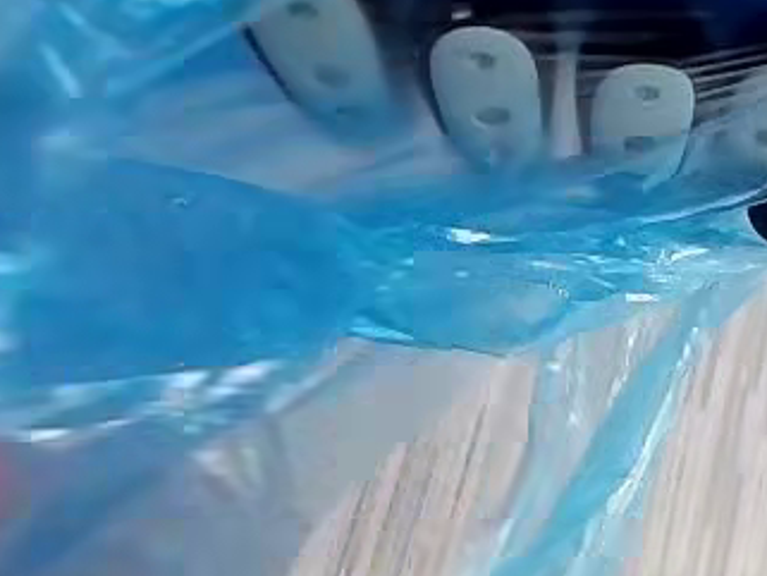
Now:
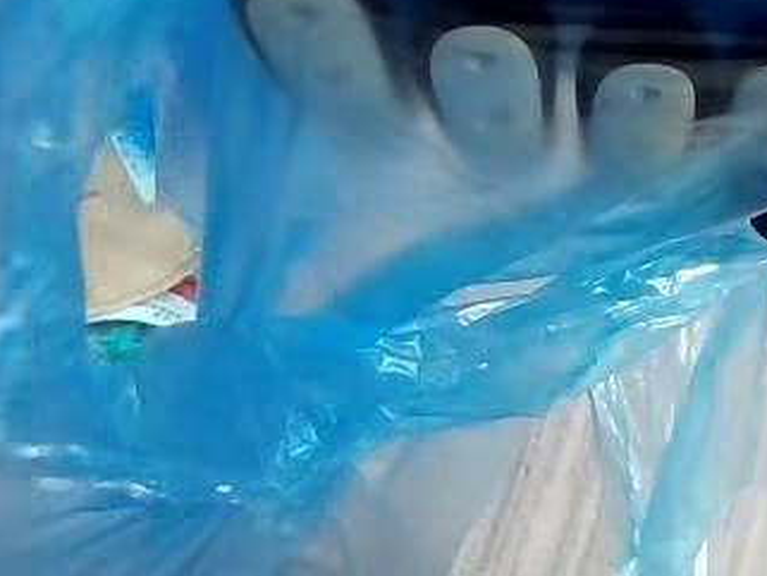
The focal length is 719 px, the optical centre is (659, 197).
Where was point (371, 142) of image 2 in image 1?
moved
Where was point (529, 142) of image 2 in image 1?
moved
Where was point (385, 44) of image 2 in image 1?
on the gripper
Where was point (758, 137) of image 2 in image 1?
moved
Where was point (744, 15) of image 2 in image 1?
on the gripper
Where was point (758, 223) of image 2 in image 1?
on the gripper
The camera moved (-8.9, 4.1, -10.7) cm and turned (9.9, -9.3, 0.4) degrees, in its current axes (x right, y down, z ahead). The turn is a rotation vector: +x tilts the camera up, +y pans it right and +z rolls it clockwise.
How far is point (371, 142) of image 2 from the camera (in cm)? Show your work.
Match in image 1: it moved, so can't triangulate
Depth ≈ 8.4 cm
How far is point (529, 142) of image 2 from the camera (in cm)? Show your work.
Match in image 1: it moved, so can't triangulate
Depth ≈ 8.3 cm
